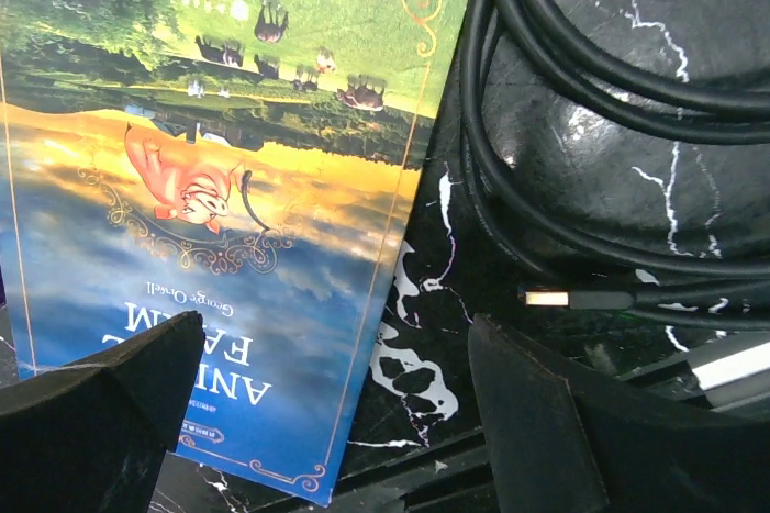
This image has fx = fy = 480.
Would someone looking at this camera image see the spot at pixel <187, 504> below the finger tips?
yes
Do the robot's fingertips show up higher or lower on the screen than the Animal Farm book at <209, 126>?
lower
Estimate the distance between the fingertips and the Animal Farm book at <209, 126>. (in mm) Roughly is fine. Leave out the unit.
75
